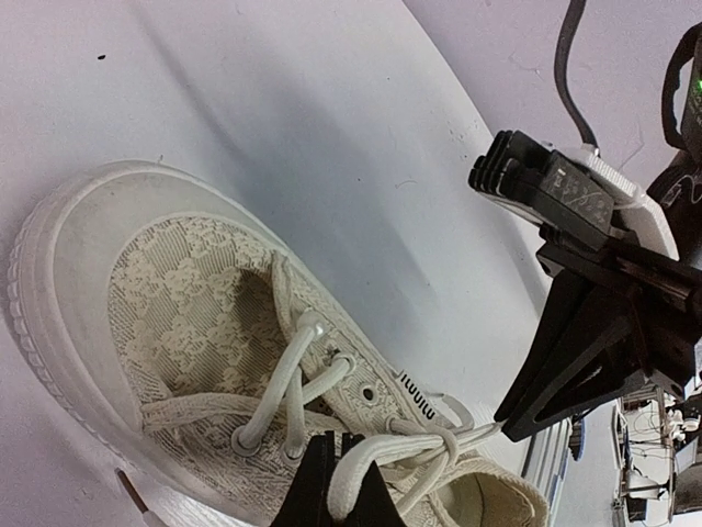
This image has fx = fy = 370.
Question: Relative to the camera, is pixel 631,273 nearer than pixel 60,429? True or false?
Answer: false

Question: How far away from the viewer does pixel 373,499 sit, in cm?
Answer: around 6.2 centimetres

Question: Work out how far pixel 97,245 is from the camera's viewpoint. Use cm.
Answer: around 8.1 centimetres

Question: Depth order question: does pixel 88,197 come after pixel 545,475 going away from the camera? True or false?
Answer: false

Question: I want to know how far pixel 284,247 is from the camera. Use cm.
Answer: around 13.2 centimetres

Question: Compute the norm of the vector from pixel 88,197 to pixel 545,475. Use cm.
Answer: around 43.0 centimetres

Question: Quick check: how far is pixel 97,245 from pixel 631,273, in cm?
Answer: around 18.9 centimetres

